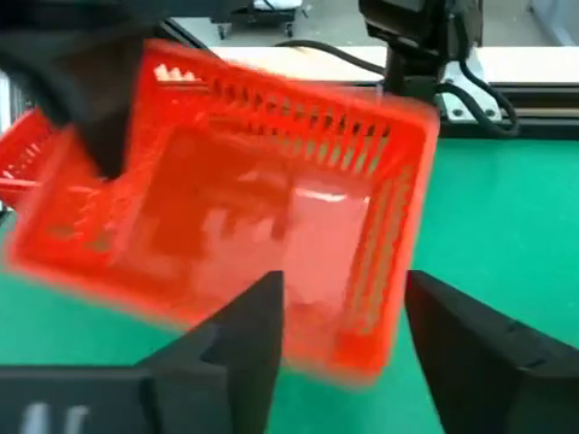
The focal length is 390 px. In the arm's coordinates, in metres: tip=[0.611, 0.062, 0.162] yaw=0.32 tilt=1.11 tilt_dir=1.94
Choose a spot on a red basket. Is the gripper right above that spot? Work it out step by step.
Red basket: at (274, 185)
Spot straight below the gripper: below the image
Gap right in the image ≈ -0.032 m
Gap up in the image ≈ 0.093 m
Image right, in the arm's axes = (cos(yaw), sin(yaw)) = (cos(0.32), sin(0.32)) = (0.949, 0.315)
Image up, in the arm's axes = (-sin(yaw), cos(yaw)) = (-0.315, 0.949)
Move = gap right × image right + gap up × image up = -0.032 × (0.949, 0.315) + 0.093 × (-0.315, 0.949) = (-0.060, 0.078) m
Goal = tip + move = (0.611, 0.062) + (-0.060, 0.078) = (0.551, 0.140) m
Length of the move = √((-0.060)² + 0.078²) = 0.098 m
Lined up (within 0.02 m)? 0.098 ≥ 0.02, so no
